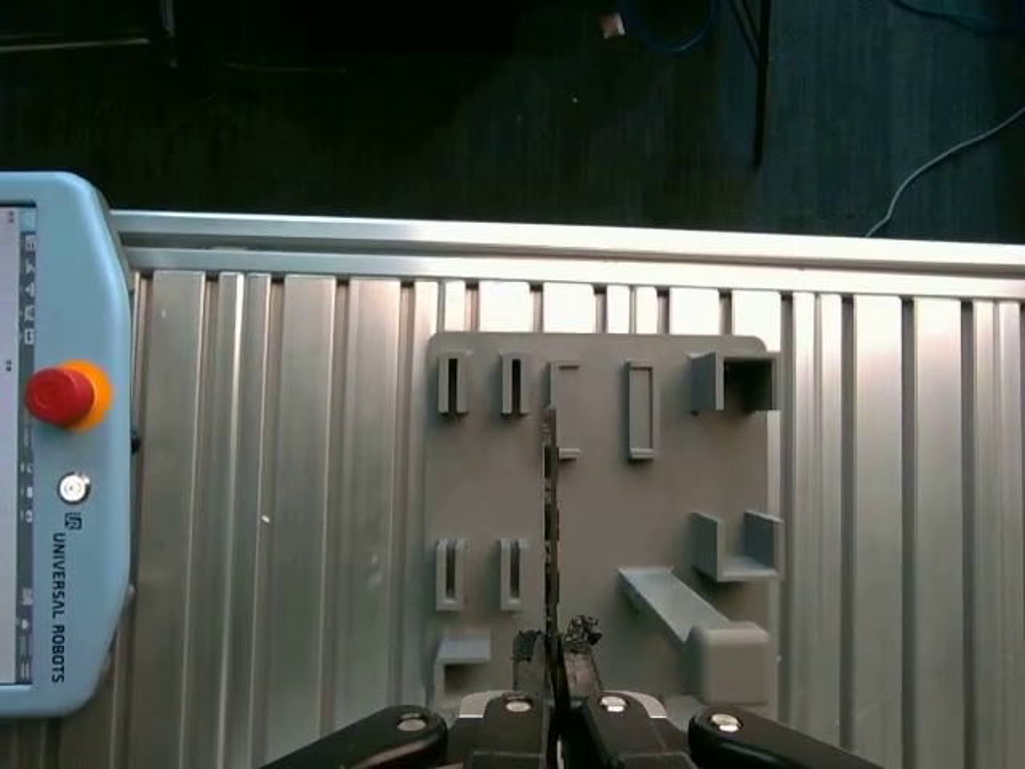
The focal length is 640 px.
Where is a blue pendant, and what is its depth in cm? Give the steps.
Location: (63, 465)
Opposite edges: (66, 173), (66, 713)
Apparent size = 713 - 173 = 540 px
Physical size ~ 28.9 cm
Distance = focal length * physical size / apparent size = 640 * 28.9 / 540 = 34.3 cm
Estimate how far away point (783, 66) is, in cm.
122.7
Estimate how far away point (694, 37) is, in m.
1.210
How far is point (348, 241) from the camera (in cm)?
38.6
